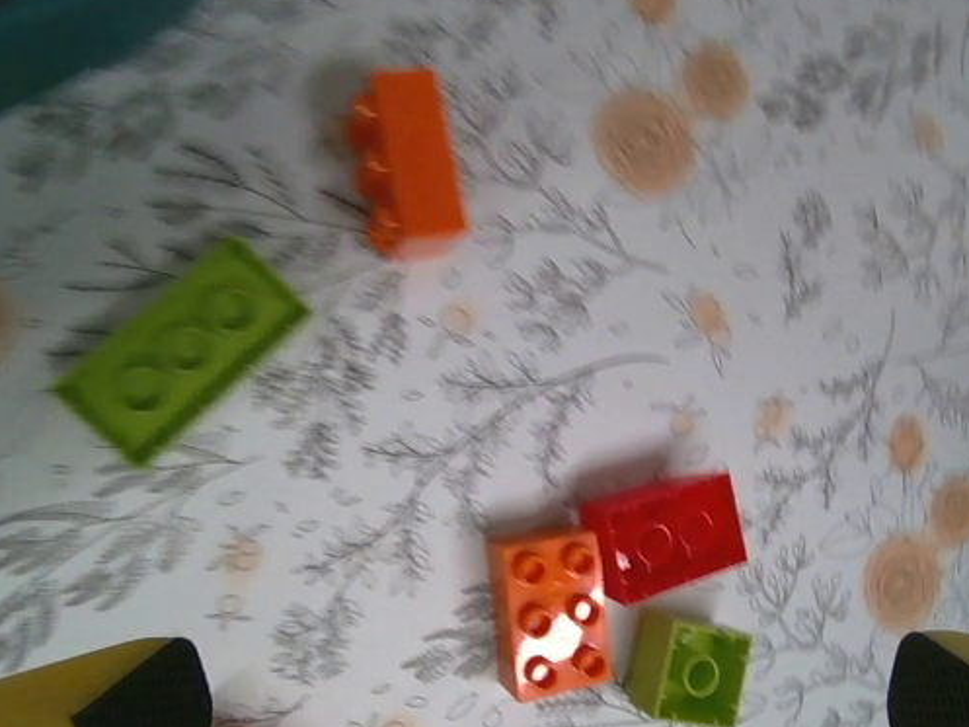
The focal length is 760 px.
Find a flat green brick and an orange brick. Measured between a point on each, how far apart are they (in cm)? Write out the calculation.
Flat green brick: pixel (182, 345), depth ≈ 20.7 cm
Orange brick: pixel (406, 160), depth ≈ 21.0 cm
Gap across the image ≈ 8.0 cm
Depth gap = 21.0 - 20.7 = 0.3 cm
Distance = √(gap across the image² + depth gap²) = √(8.0² + 0.3²) = 8.0 cm
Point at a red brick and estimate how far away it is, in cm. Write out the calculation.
Position in the image: (665, 535)
Edges: (650, 484), (680, 587)
Span in pixels = √((680 - 650)² + (587 - 484)²) = 107 px
Real span ≈ 3.4 cm
Distance = focal length × real span / span in pixels = 760 × 3.4 / 107 = 24.1 cm
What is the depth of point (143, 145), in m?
0.216
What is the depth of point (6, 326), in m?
0.202
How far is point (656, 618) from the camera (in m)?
0.254
